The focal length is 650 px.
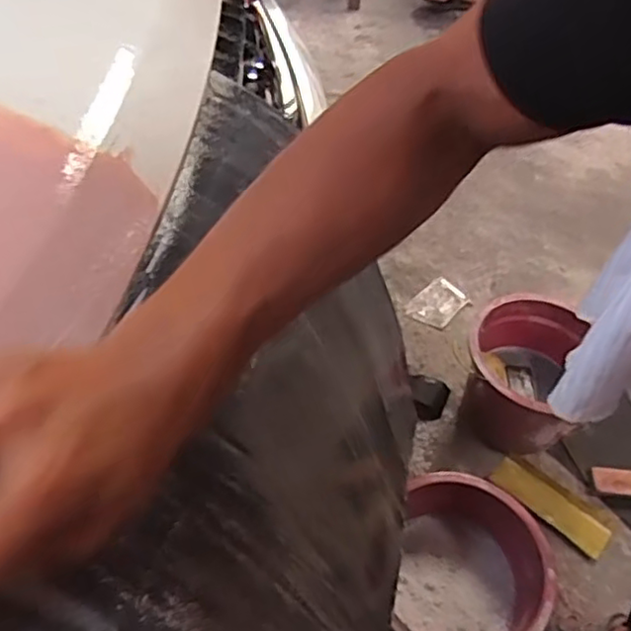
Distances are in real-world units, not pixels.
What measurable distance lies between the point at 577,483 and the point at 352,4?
2.096m

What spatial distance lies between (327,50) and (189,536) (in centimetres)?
222.0

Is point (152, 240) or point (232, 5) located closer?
point (152, 240)

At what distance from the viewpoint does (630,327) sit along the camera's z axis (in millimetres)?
258

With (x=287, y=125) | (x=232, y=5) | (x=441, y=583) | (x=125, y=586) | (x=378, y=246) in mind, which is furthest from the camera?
(x=441, y=583)

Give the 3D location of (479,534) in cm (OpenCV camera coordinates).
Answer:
(27.8, 37.2, 110.4)

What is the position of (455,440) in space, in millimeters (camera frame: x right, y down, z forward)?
(290, 260, 1348)

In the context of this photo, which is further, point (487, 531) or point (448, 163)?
point (487, 531)

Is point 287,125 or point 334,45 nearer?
point 287,125

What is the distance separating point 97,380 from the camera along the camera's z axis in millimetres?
262

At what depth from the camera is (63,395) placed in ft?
0.808

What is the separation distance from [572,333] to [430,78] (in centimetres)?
111.5

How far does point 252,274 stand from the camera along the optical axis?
30.1 cm

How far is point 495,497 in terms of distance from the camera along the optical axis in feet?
3.580

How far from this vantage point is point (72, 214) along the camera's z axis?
1.208ft

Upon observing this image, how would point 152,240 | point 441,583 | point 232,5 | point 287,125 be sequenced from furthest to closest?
1. point 441,583
2. point 232,5
3. point 287,125
4. point 152,240

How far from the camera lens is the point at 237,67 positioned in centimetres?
55.7

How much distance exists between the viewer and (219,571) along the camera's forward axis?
0.356 m

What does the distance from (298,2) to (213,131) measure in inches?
92.53

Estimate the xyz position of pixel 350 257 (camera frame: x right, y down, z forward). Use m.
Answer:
(0.018, -0.030, 0.335)

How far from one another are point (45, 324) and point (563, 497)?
3.911ft

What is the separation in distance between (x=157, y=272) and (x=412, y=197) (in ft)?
0.515

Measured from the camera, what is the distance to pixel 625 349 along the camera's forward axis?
0.266 metres
